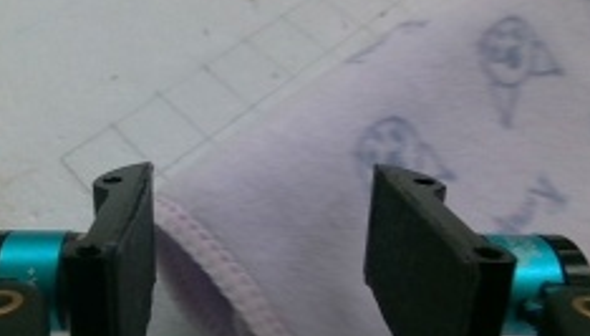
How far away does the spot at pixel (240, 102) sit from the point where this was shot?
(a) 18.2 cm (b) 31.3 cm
(a) 18.2 cm
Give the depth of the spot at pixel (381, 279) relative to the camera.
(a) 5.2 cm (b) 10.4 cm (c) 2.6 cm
(b) 10.4 cm
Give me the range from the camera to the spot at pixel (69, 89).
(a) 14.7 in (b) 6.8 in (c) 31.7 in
(b) 6.8 in
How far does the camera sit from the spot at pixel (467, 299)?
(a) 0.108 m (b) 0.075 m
(b) 0.075 m
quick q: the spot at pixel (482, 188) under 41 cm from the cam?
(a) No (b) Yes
(b) Yes
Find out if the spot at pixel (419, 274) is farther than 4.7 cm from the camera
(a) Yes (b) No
(a) Yes
